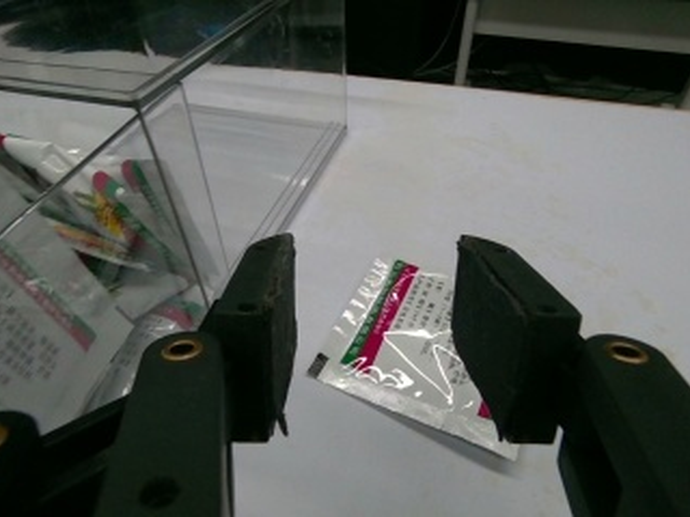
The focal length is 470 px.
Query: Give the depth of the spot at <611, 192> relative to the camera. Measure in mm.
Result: The depth of the spot at <611, 192> is 280 mm.
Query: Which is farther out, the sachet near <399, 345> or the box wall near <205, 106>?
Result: In this photo, of the sachet near <399, 345> and the box wall near <205, 106>, the more distant one is the sachet.
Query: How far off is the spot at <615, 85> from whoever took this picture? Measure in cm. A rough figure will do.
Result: Relative to the camera, the spot at <615, 85> sits at a depth of 187 cm.
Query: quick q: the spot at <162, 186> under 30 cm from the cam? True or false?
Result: true
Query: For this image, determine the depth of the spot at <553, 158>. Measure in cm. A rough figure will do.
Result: From the lens, the spot at <553, 158> is about 31 cm away.
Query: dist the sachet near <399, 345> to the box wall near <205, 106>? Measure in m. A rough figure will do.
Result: The real-world distance between the sachet near <399, 345> and the box wall near <205, 106> is approximately 0.12 m.
